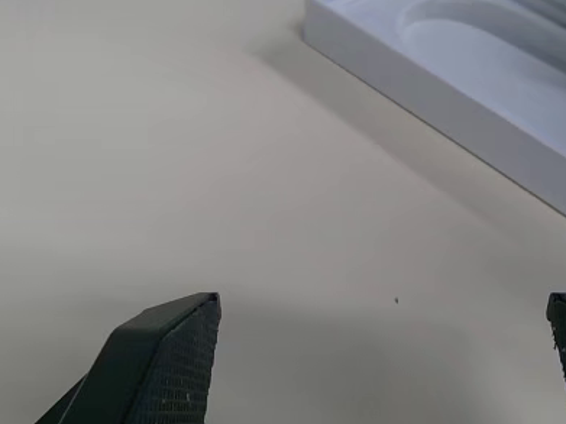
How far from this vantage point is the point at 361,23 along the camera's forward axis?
8.13 inches

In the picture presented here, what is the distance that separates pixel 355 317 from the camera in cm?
14.2

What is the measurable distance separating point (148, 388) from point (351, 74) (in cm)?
16.8

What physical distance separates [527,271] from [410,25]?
0.120m

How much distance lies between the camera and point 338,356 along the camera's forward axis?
13.2 cm

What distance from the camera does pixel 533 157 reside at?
0.170 metres

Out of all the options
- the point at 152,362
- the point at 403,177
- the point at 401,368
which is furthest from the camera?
the point at 403,177

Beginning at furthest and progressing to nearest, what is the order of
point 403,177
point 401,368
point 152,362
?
point 403,177, point 401,368, point 152,362

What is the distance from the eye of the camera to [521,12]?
234 mm

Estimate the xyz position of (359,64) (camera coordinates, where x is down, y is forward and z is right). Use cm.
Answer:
(-5.3, 21.0, 2.8)

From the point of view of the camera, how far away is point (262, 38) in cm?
22.7

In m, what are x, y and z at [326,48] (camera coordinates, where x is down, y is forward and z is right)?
(-0.062, 0.221, 0.017)

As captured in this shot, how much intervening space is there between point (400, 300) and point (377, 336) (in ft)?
0.048

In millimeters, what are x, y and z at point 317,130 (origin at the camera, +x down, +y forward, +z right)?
(-27, 194, 12)

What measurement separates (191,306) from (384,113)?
0.422ft

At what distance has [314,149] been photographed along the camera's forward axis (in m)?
0.188

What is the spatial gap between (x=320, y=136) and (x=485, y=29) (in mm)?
93

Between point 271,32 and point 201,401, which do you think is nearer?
point 201,401

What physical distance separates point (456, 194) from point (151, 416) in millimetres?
132

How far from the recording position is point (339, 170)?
0.598 ft

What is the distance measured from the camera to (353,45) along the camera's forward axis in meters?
0.209

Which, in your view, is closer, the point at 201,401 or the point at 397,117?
the point at 201,401
